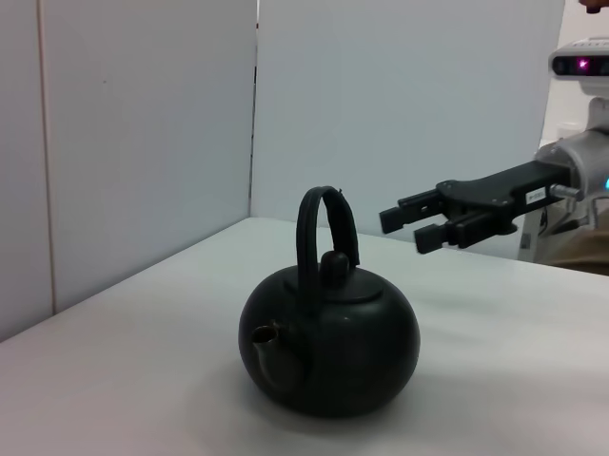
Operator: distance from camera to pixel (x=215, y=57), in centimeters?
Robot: 73
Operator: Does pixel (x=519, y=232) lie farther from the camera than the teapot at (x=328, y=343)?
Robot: yep
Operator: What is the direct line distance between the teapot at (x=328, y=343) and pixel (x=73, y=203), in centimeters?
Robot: 30
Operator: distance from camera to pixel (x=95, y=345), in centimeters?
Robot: 49
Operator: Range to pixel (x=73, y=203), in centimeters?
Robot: 54
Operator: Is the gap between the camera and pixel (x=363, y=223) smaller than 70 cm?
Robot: nope
